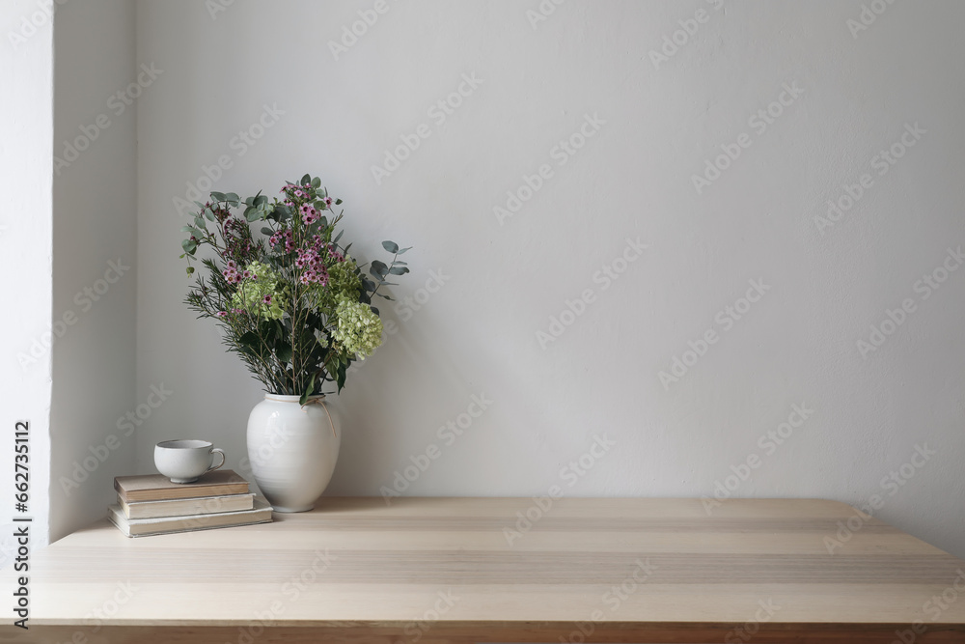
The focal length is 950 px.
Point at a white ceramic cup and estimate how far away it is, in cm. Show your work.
Position in the image: (185, 459)
Opposite edges: (154, 461), (224, 458)
Span in the image = √((224 - 154)² + (461 - 458)²) = 70 px
Actual span ≈ 11.2 cm
Depth = focal length × actual span / span in the image = 950 × 11.2 / 70 = 152.0 cm
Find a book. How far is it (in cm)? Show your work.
Position in the image: (188, 521)
Opposite edges: (111, 521), (269, 516)
Span in the image = √((269 - 111)² + (521 - 516)²) = 158 px
Actual span ≈ 25.1 cm
Depth = focal length × actual span / span in the image = 950 × 25.1 / 158 = 150.9 cm
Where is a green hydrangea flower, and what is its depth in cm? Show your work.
Position in the image: (357, 328)
Opposite edges: (344, 298), (369, 355)
Span in the image = √((369 - 344)² + (355 - 298)²) = 62 px
Actual span ≈ 10.2 cm
Depth = focal length × actual span / span in the image = 950 × 10.2 / 62 = 156.3 cm
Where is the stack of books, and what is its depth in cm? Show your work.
Position in the image: (184, 504)
Opposite edges: (109, 506), (265, 502)
Span in the image = √((265 - 109)² + (506 - 502)²) = 156 px
Actual span ≈ 24.9 cm
Depth = focal length × actual span / span in the image = 950 × 24.9 / 156 = 151.6 cm
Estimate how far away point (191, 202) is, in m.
1.72
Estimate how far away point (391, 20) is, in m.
1.73
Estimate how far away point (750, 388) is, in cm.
176.6
